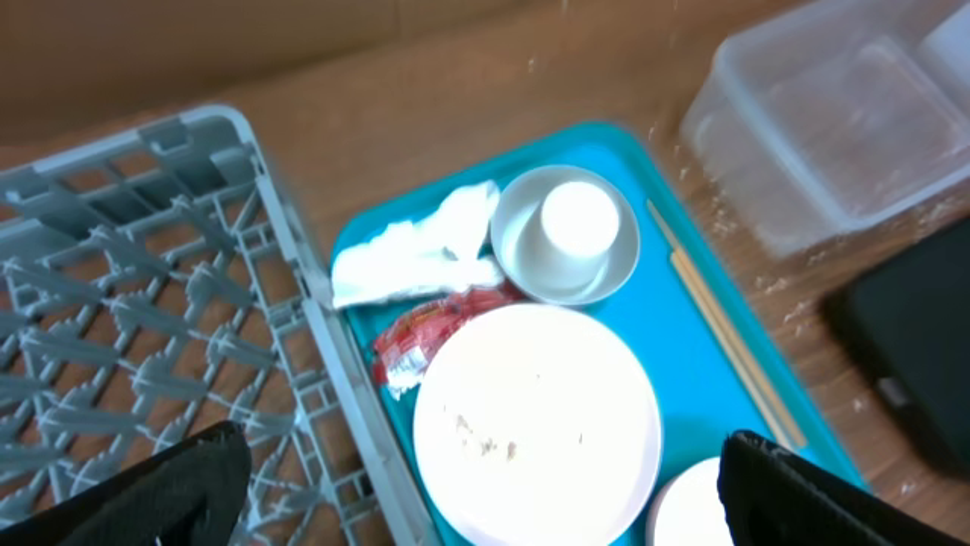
If this photo were flipped horizontally, would the white cup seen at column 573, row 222 appear on the left or right side of the gripper? Left.
If grasping right here misses the white cup, should the retry be further to the left or right in the camera view? Right.
